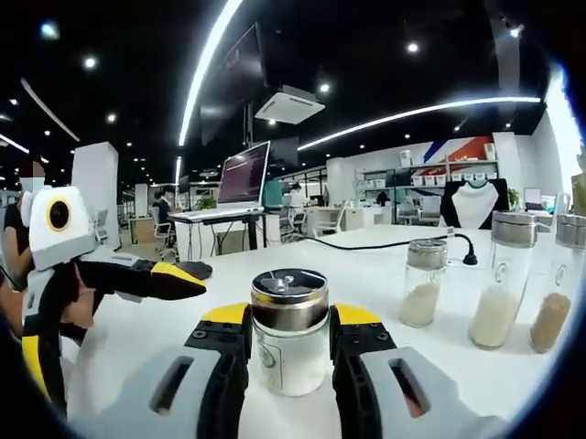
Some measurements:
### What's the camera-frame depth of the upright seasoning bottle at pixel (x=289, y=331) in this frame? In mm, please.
89

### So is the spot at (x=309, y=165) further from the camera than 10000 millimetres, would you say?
No.

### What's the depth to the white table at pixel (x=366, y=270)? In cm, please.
34.8

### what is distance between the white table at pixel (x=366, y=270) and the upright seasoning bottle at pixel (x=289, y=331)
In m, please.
0.301

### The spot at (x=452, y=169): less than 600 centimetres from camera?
Yes.

